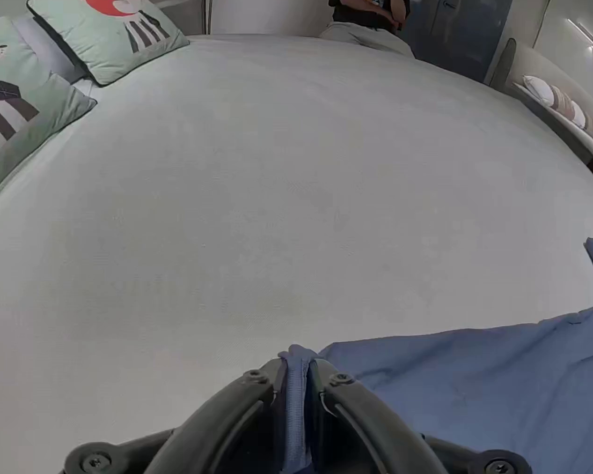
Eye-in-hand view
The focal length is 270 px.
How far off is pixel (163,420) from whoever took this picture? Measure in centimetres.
11.4 centimetres
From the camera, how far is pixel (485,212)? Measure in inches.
9.9 inches
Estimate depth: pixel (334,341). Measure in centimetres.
15.4 centimetres
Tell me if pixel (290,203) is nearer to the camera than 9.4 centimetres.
no
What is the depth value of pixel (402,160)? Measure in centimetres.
29.4 centimetres
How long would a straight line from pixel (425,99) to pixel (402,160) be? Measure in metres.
0.305 metres
